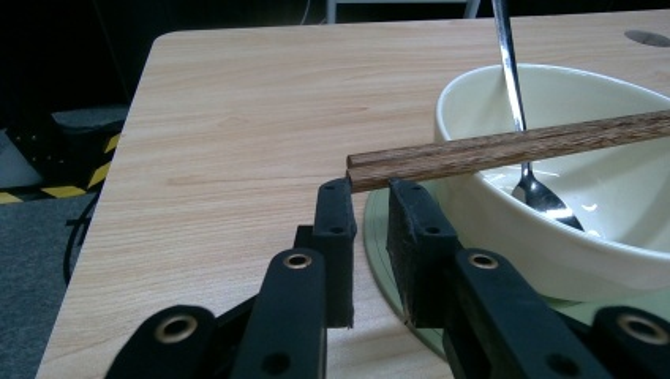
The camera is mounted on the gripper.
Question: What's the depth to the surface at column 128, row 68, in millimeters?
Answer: 1093

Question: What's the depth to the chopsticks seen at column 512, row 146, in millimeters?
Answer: 105

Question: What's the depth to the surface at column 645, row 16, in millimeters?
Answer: 451

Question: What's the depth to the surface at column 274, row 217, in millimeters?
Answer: 191

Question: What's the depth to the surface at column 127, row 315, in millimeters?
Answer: 149

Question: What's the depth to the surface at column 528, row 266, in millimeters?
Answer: 113

